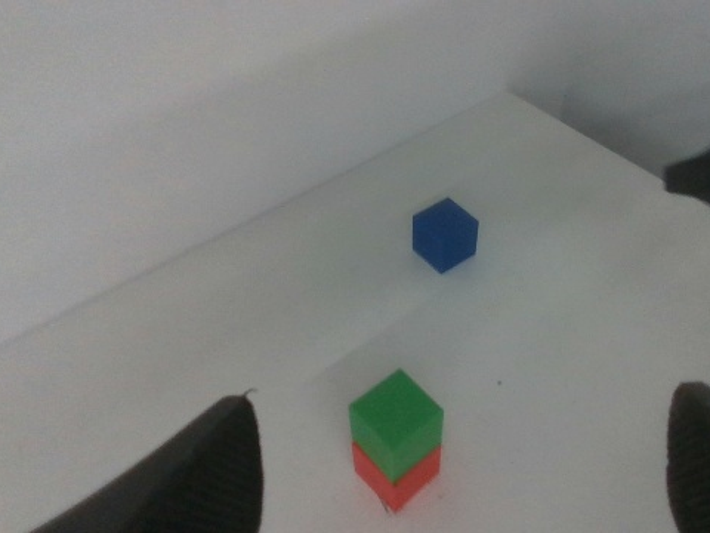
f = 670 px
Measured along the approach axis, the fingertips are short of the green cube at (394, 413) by 30.9 cm.
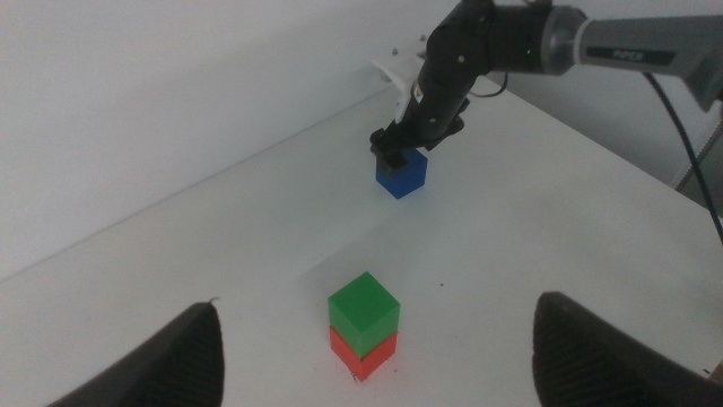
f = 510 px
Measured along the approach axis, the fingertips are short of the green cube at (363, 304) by 31.2 cm.
